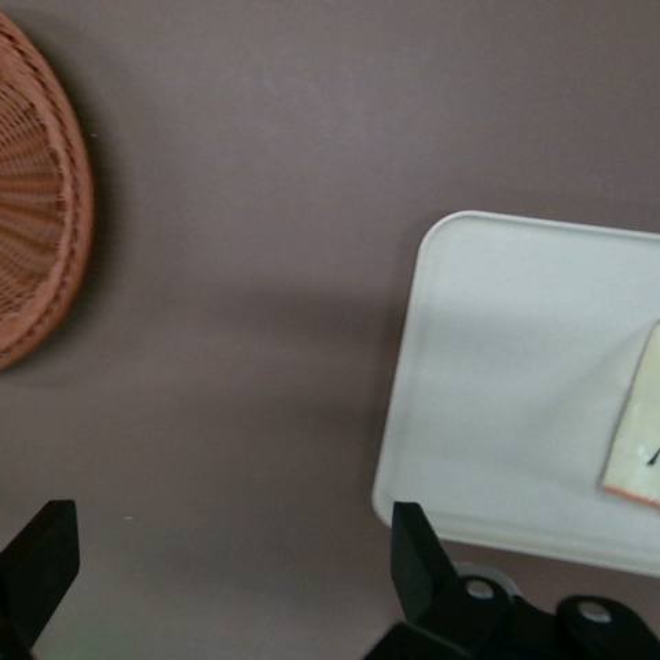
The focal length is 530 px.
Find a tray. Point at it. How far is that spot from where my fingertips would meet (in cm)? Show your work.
Where the fingertips would meet: at (239, 507), depth ≈ 16.3 cm
Tray: at (495, 358), depth ≈ 40.8 cm
Ahead = object depth − fingertip depth = 40.8 − 16.3 = 24.5 cm
Right of the fingertips ≈ 17.8 cm
Down from the fingertips ≈ -3.6 cm
Distance = √(ahead² + right² + down²) = √(24.5² + 17.8² + (-3.6)²) = 30.5 cm
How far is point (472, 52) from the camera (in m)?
0.358
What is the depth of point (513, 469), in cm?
42.9
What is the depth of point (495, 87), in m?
0.361
